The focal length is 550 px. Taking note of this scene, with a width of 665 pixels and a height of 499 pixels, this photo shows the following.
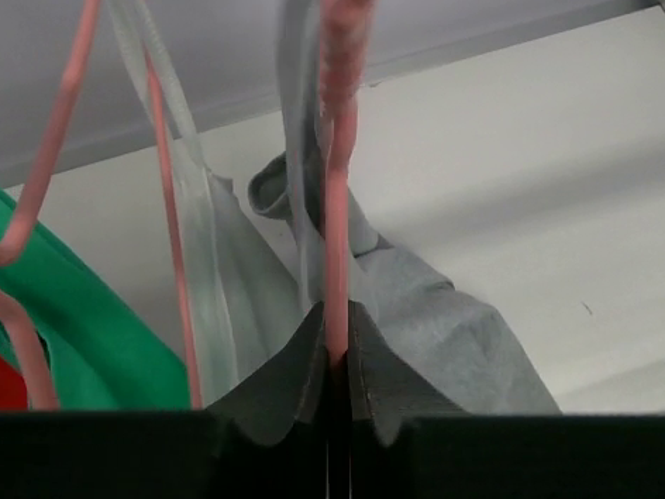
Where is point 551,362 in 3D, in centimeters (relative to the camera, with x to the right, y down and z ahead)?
(19.2, 10.0, 47.9)

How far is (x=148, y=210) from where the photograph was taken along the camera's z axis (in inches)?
21.49

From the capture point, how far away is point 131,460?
0.032 metres

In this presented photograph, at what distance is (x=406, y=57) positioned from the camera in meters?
0.600

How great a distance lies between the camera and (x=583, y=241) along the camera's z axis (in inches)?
20.25

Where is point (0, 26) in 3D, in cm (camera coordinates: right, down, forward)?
(-25.9, -17.5, 43.4)

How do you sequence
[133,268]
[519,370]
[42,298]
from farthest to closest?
[133,268], [519,370], [42,298]

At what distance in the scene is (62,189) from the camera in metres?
0.559

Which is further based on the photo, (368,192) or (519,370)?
(368,192)

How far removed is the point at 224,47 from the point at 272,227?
0.176 metres

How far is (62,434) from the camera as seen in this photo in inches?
1.30

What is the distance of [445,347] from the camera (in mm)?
458

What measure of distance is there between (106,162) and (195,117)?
3.99 inches

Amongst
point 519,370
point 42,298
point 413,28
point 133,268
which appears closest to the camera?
point 42,298

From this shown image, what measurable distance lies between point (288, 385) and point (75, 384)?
0.215 meters

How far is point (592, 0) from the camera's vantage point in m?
0.613

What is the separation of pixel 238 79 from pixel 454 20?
0.235m

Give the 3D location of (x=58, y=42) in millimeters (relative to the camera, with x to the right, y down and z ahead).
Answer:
(-229, -172, 463)

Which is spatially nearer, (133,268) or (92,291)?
(92,291)

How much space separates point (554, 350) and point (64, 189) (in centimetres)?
49.5

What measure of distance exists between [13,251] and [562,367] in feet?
1.402

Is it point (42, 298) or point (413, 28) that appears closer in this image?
point (42, 298)

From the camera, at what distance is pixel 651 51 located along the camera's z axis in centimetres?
58.2
